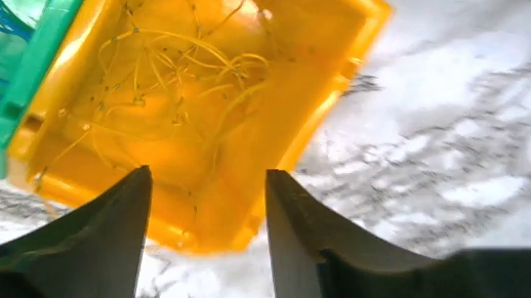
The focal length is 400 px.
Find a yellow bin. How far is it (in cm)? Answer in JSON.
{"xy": [217, 37], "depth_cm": 24.6}
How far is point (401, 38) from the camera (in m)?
0.272
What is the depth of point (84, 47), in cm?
16.1
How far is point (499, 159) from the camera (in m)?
0.314
